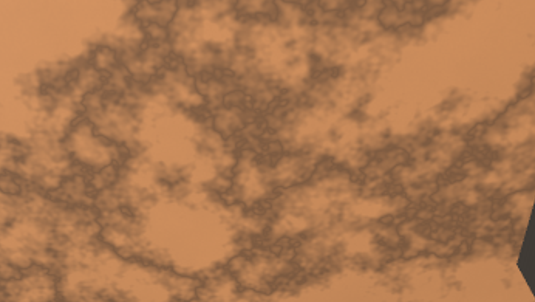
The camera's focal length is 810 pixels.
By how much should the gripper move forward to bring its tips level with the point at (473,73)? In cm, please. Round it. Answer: 12 cm
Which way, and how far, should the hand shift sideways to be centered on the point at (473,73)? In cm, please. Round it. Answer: Right: 9 cm
